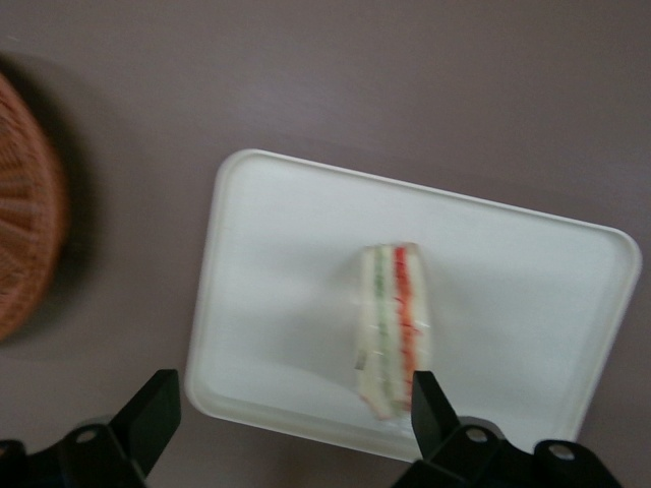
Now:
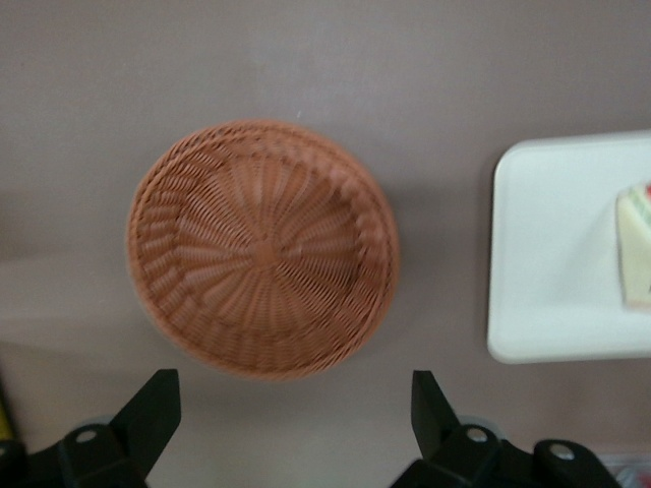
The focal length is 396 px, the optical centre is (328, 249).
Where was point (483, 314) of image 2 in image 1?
[192, 351]
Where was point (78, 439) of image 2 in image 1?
on the gripper
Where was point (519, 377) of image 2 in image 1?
[225, 443]
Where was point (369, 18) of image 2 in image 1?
out of view
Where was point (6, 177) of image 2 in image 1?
out of view
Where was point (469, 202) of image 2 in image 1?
[193, 207]
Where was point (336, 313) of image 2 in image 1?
out of view
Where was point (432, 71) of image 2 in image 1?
[173, 38]
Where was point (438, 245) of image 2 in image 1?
[151, 249]
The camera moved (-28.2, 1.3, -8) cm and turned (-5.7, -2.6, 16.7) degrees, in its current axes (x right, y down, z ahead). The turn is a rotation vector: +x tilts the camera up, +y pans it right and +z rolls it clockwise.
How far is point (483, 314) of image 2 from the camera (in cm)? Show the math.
Same point in image 1: (192, 351)
Lens distortion: small
With the camera's turn undone = (192, 351) rotated by (5.7, 2.6, -16.7) degrees = (243, 340)
Parallax in x = 243 - 483 = -240 px
Pixels from centre = 243 - 328 = -85 px
Depth = (focal length * move right - pixels from centre * move ahead) / parallax = (396 * (-28.2) - (-85) * (-8)) / (-240) = (-11167.2 - 680) / (-240) = -11847.2 / (-240) = 49.4 cm
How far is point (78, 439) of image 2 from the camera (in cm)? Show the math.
Same point in image 1: it moves with the camera, so can't triangulate
Estimated depth: about 10.1 cm
